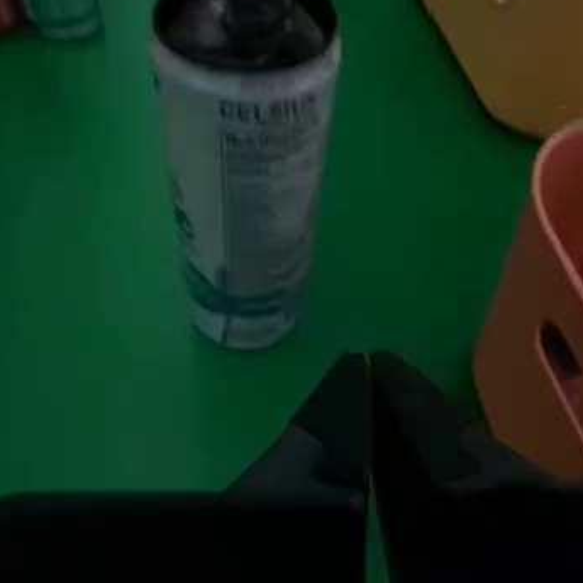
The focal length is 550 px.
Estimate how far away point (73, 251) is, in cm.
29.3
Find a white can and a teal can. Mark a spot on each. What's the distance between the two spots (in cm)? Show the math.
White can: pixel (248, 41), depth: about 15.9 cm
Teal can: pixel (78, 16), depth: about 38.5 cm
Offset across the image: about 18.5 cm
Depth offset = 38.5 - 15.9 = 22.6 cm
Straight-line distance = sqrt(offset across the image^2 + depth offset^2) = sqrt(18.5^2 + 22.6^2) = 29.2 cm
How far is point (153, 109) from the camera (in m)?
0.364
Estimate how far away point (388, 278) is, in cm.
29.8
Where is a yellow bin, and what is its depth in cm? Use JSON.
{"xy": [578, 43], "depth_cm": 31.0}
